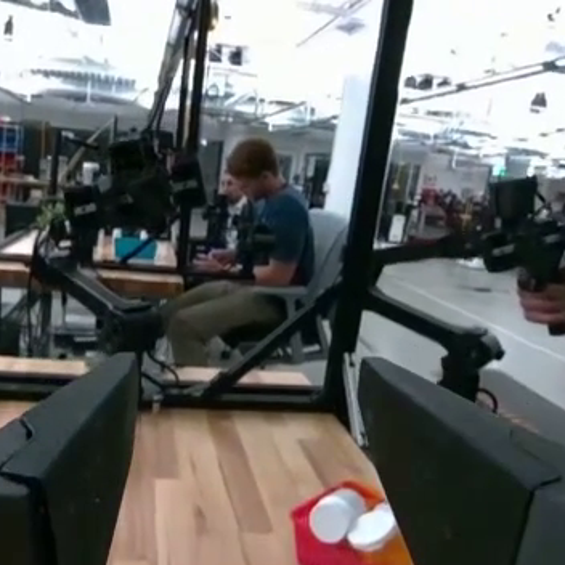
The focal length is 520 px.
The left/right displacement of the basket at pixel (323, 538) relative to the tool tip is 96mm right.
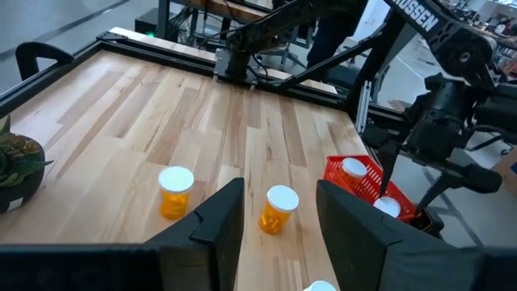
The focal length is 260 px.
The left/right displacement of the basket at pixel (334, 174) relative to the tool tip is 127mm right.
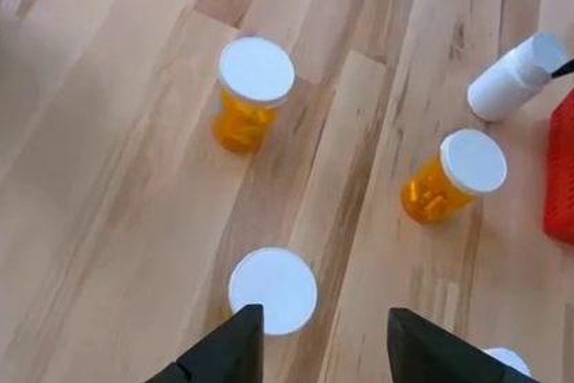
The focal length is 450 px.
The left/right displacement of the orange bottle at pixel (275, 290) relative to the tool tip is 18mm left.
